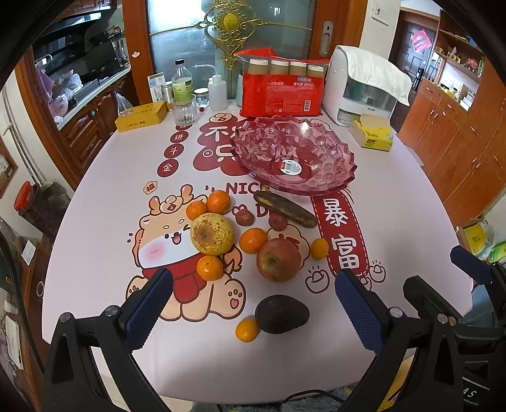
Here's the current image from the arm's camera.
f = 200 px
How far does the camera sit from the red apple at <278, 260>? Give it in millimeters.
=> 263
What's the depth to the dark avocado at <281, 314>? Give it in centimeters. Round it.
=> 22
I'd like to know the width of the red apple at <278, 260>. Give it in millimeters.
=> 63
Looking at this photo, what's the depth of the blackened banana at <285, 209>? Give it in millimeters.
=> 317
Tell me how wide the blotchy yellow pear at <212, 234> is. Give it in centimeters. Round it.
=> 7
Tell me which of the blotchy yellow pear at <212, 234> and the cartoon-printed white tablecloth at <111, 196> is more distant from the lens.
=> cartoon-printed white tablecloth
